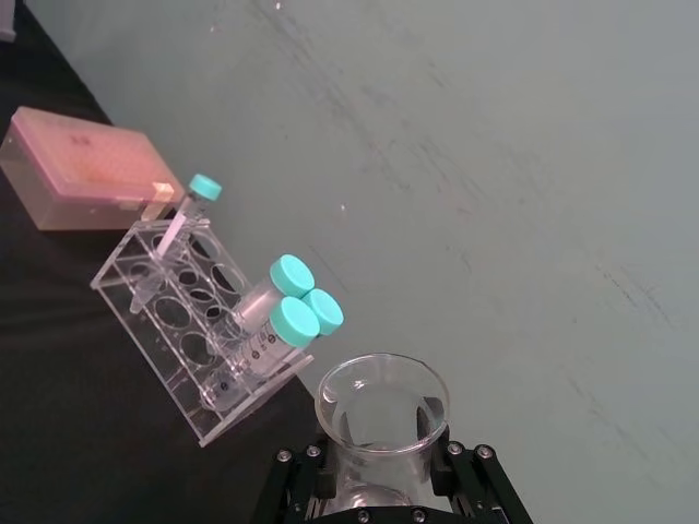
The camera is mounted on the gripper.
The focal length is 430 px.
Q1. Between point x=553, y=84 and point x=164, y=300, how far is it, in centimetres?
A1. Roughly 53.8cm.

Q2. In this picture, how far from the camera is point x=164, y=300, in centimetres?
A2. Its depth is about 32.5cm.

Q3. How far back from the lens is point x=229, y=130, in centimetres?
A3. About 78.0cm from the camera.

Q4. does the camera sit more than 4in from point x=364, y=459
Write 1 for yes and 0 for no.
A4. 1

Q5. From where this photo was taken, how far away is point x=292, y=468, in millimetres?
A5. The depth is 130mm.

